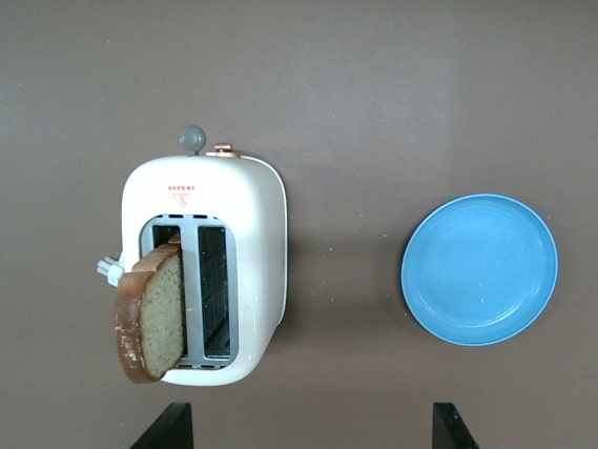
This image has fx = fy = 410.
If only the right half of the picture were blacked out, would the blue plate at (x=480, y=270) be mostly blacked out too?
yes
If the photo were flipped horizontally, which side would the blue plate at (x=480, y=270) be on, left or right?
left
To come at the white toaster at (x=258, y=221) from its side facing the gripper, should you approach it from its left or right, in the camera's view?
right
